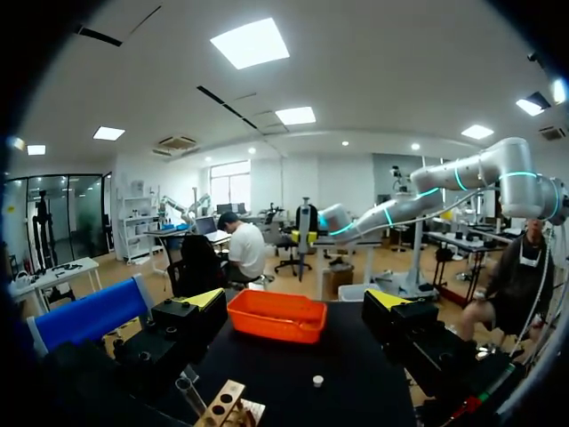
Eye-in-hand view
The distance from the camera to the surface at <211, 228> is 228 cm.
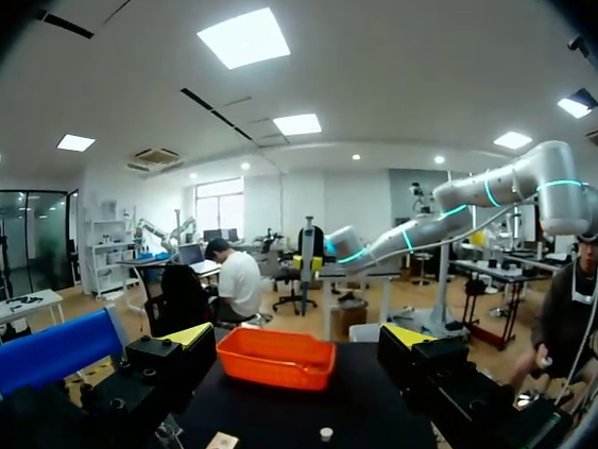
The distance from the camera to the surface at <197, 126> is 277 cm.
